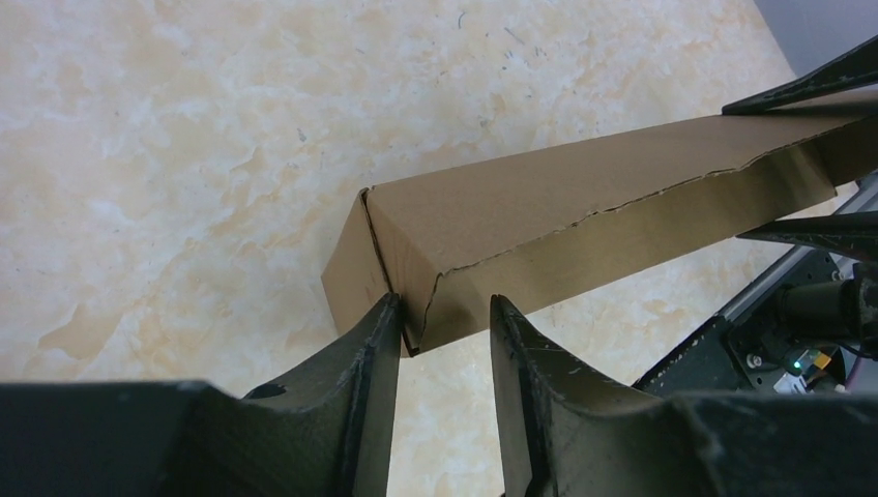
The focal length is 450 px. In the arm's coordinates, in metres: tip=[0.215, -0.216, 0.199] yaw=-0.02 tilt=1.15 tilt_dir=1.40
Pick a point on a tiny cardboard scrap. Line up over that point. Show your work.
Tiny cardboard scrap: at (528, 227)
Going straight down, the gripper lands at: (441, 308)
Error right in the picture ~ 0.016 m
Error up in the picture ~ 0.020 m
Picture right, in the arm's axes = (cos(yaw), sin(yaw)) = (cos(-0.02), sin(-0.02)) = (1.000, -0.020)
Picture up, in the arm's axes = (-sin(yaw), cos(yaw)) = (0.020, 1.000)
Move = error right * picture right + error up * picture up = 0.016 * (1.000, -0.020) + 0.020 * (0.020, 1.000) = (0.016, 0.020) m
Goal = tip + move = (0.215, -0.216) + (0.016, 0.020) = (0.231, -0.196) m
Length of the move = sqrt(0.016**2 + 0.020**2) = 0.026 m
Lined up to begin with (within 0.02 m)? 0.026 >= 0.02, so no
